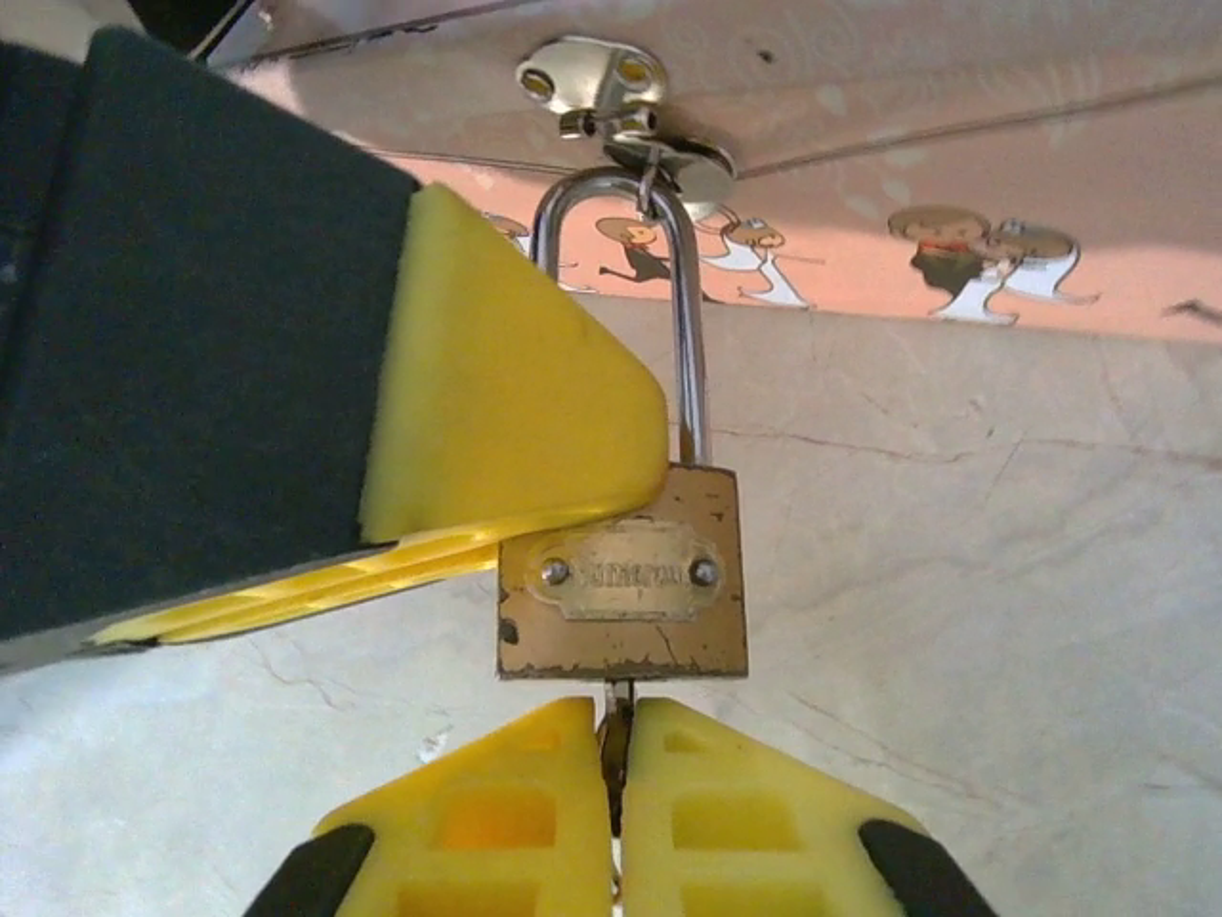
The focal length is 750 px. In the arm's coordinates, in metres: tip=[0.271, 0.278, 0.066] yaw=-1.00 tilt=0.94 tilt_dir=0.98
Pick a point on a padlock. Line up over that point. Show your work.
Padlock: at (625, 572)
Spot straight below the gripper: (757, 748)
Error right in the picture ≈ 0.009 m, after correcting for the viewing angle (in raw pixels, the point is left of the landing spot)
Error up in the picture ≈ 0.018 m
Picture right, in the arm's axes = (cos(yaw), sin(yaw)) = (cos(-1.00), sin(-1.00)) = (0.540, -0.841)
Picture up, in the arm's axes = (-sin(yaw), cos(yaw)) = (0.841, 0.540)
Move = error right × picture right + error up × picture up = 0.009 × (0.540, -0.841) + 0.018 × (0.841, 0.540) = (0.020, 0.002) m
Goal = tip + move = (0.271, 0.278) + (0.020, 0.002) = (0.291, 0.280) m
Length of the move = √(0.020² + 0.002²) = 0.02010 m
Lined up to begin with (within 0.02 m)? 0.02010 ≥ 0.02, so no
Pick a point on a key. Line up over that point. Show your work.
Key: at (613, 721)
Spot straight below the gripper: (757, 748)
Error right in the picture ≈ 0.005 m, after correcting for the viewing angle (in raw pixels, the point is left of the landing spot)
Error up in the picture ≈ 0.003 m
Picture right, in the arm's axes = (cos(yaw), sin(yaw)) = (cos(-1.00), sin(-1.00)) = (0.540, -0.841)
Picture up, in the arm's axes = (-sin(yaw), cos(yaw)) = (0.841, 0.540)
Move = error right × picture right + error up × picture up = 0.005 × (0.540, -0.841) + 0.003 × (0.841, 0.540) = (0.005, -0.003) m
Goal = tip + move = (0.271, 0.278) + (0.005, -0.003) = (0.276, 0.275) m
Length of the move = √(0.005² + (-0.003)²) = 0.006 m
Lined up to begin with (within 0.02 m)? 0.006 < 0.02, so yes
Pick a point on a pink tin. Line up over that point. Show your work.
Pink tin: at (957, 132)
Spot straight below the gripper: (757, 748)
Error right in the picture ≈ 0.053 m
Error up in the picture ≈ 0.071 m
Picture right, in the arm's axes = (cos(yaw), sin(yaw)) = (cos(-1.00), sin(-1.00)) = (0.540, -0.841)
Picture up, in the arm's axes = (-sin(yaw), cos(yaw)) = (0.841, 0.540)
Move = error right × picture right + error up × picture up = 0.053 × (0.540, -0.841) + 0.071 × (0.841, 0.540) = (0.088, -0.006) m
Goal = tip + move = (0.271, 0.278) + (0.088, -0.006) = (0.359, 0.272) m
Length of the move = √(0.088² + (-0.006)²) = 0.088 m
Lined up to begin with (within 0.02 m)? 0.088 ≥ 0.02, so no
